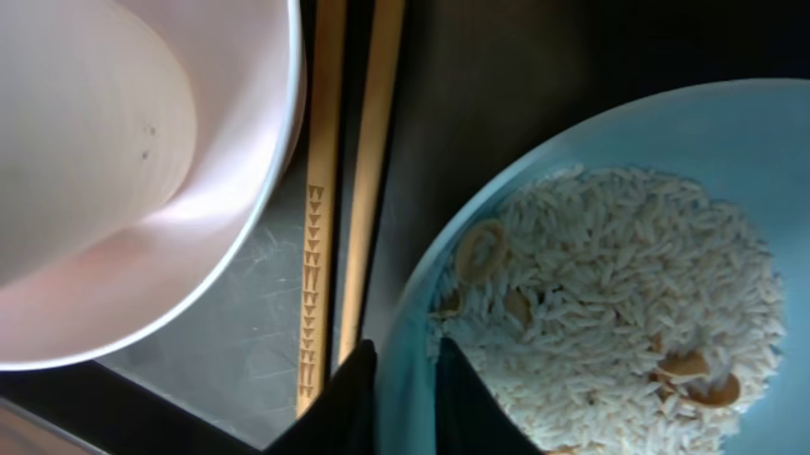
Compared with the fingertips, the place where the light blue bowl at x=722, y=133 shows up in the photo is higher.
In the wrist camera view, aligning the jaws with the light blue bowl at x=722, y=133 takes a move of 7 centimeters right and 5 centimeters up.
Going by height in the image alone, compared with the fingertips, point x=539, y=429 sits lower.
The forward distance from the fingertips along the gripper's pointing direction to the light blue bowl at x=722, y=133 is 2 centimeters.
